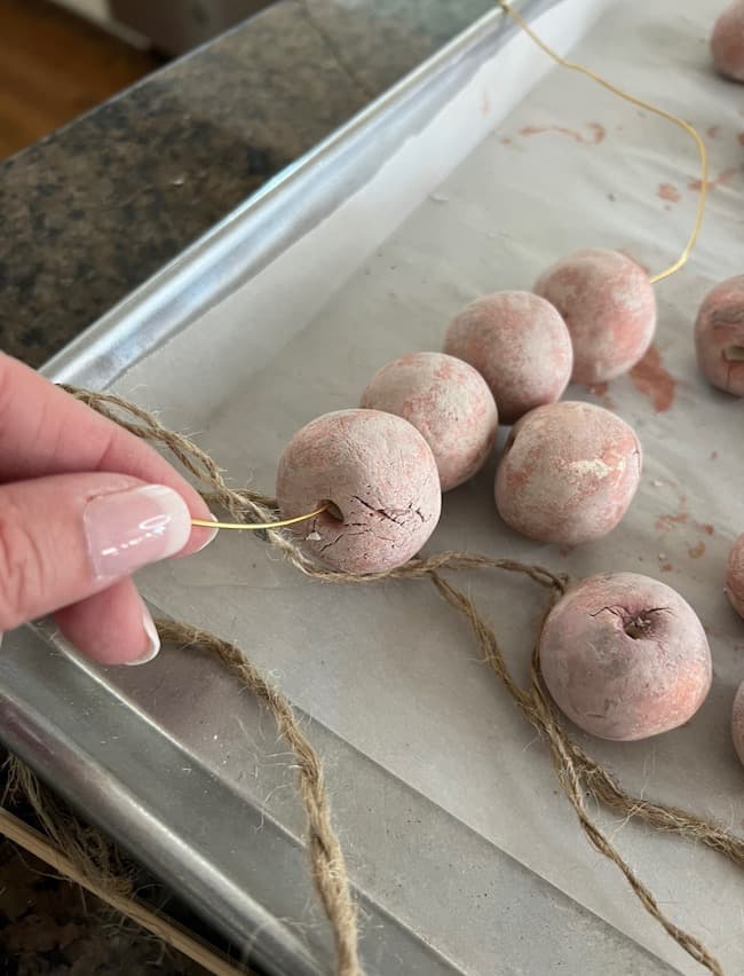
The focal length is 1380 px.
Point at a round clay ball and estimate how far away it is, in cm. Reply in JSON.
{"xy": [626, 658], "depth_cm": 18.9}
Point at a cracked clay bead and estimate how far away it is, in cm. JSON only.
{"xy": [361, 489], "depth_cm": 18.9}
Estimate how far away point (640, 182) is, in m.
0.280
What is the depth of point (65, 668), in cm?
18.8
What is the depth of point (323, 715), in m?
0.197
